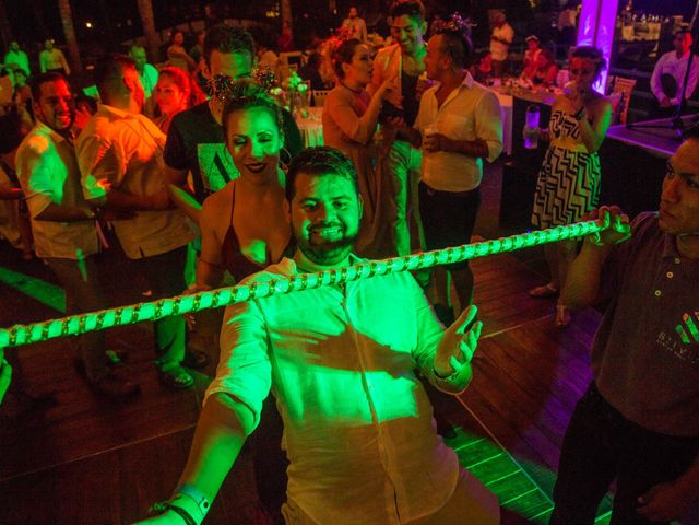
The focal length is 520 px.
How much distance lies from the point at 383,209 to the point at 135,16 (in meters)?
24.4

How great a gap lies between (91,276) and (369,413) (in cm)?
217

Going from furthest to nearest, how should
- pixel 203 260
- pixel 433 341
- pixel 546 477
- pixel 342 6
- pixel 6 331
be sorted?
pixel 342 6 > pixel 546 477 > pixel 203 260 > pixel 433 341 > pixel 6 331

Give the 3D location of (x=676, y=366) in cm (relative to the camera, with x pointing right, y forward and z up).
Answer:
(95, 151, -30)

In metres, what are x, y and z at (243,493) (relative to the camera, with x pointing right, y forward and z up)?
(-0.51, 2.53, -1.12)

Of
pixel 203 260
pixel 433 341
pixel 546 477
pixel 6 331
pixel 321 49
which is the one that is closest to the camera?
pixel 6 331

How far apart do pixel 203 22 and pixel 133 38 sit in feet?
11.0

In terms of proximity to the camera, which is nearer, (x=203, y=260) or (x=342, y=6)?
(x=203, y=260)

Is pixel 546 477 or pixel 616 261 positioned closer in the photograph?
pixel 616 261

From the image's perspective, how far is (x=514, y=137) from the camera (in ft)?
22.7

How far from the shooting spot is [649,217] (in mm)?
1703

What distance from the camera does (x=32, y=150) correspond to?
2613 millimetres

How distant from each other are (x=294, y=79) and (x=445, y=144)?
11.2 feet

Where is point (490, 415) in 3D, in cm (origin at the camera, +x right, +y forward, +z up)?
(79, 293, -85)

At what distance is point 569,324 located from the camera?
12.2ft

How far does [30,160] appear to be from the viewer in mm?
2605

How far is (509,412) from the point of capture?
9.65 feet

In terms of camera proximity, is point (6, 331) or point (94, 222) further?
point (94, 222)

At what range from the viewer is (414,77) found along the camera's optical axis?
157 inches

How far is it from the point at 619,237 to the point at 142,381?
2920mm

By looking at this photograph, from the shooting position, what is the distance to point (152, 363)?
3549mm

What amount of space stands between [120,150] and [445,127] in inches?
75.3

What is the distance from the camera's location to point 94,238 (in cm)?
288
